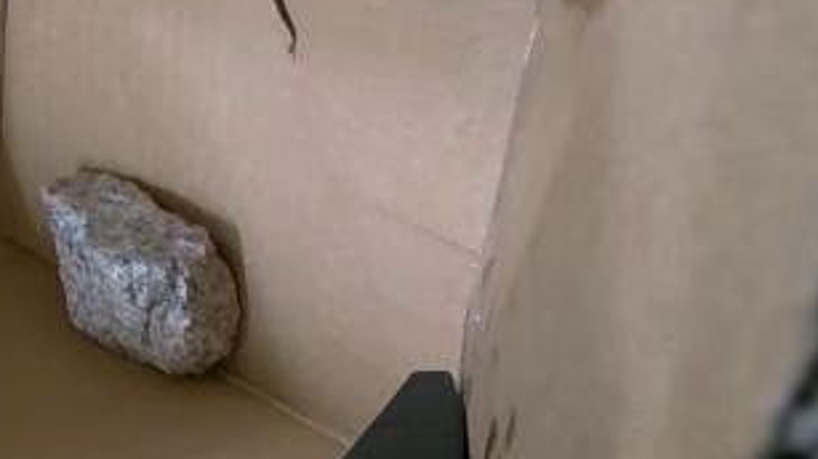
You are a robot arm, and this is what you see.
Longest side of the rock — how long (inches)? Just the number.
2.5

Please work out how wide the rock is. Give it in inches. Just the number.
1.7

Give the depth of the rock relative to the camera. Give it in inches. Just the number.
10.9

